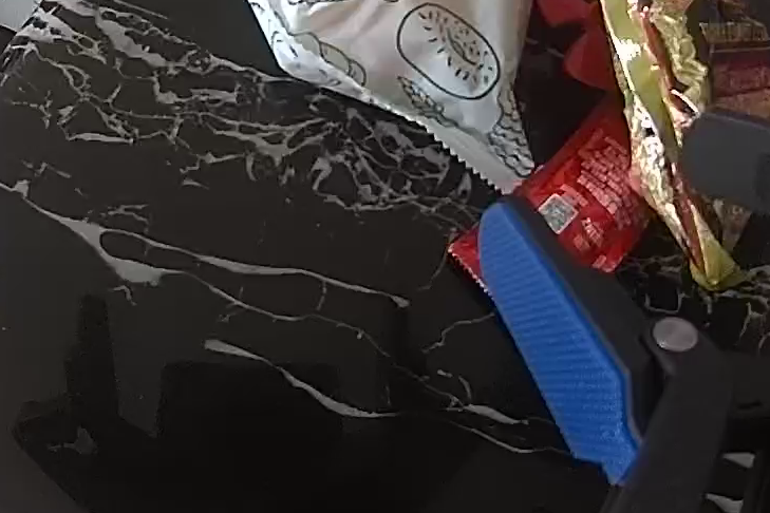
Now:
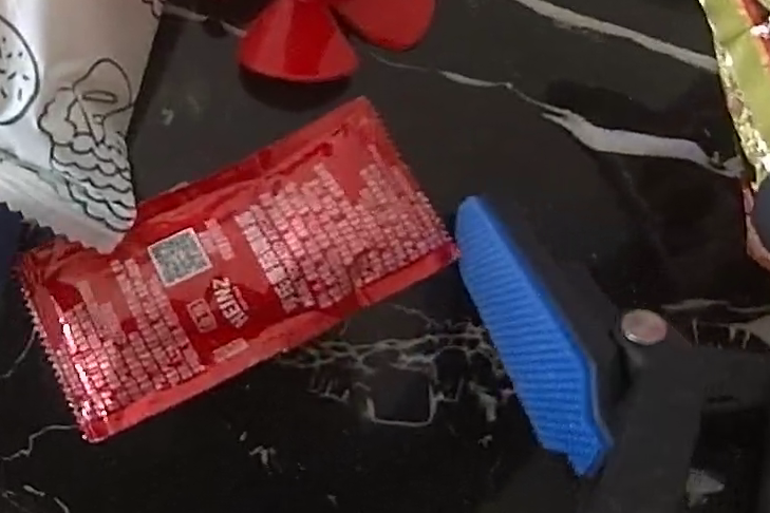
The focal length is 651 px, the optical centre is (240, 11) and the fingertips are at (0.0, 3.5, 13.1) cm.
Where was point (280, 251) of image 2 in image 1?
[609, 193]
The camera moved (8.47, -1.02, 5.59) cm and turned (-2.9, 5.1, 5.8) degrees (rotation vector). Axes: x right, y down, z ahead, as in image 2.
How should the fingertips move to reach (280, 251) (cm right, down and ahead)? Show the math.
Same point in image 1: (609, 193)
Lens distortion: too large to triangulate
Depth by eye ~ 11.2 cm
Right of the camera ~ 0.7 cm
Down from the camera ~ 4.4 cm
From the fingertips = (right, down, depth) - fingertips = (0.7, 4.4, 11.2) - (0.0, 3.5, 13.1) = (0.7, 0.9, -1.9) cm
Between the fingers? yes
